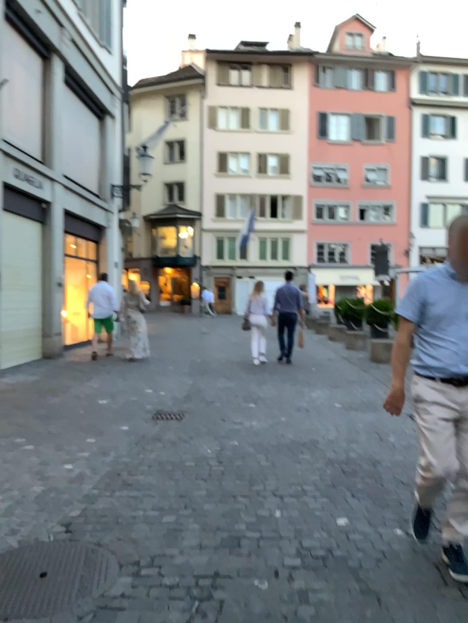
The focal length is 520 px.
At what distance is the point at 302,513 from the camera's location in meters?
3.10

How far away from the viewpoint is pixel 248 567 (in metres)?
2.50

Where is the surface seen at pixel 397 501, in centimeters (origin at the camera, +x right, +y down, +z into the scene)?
(104, 125, 330)

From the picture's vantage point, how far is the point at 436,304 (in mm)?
2531

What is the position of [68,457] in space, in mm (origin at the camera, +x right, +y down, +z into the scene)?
(-1325, 1232, 4191)

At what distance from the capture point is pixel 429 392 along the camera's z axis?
254 centimetres

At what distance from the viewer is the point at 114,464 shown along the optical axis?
4.02 metres

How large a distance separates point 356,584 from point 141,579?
0.98 m

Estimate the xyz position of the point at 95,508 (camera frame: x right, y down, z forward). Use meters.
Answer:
(-0.86, 1.27, 3.24)

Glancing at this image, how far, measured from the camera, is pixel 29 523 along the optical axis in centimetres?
305

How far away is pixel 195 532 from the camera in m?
2.87

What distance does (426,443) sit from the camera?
2.52 m

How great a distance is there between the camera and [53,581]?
2.44 m

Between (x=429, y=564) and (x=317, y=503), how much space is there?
84 centimetres

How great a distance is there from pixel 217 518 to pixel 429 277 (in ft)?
5.94
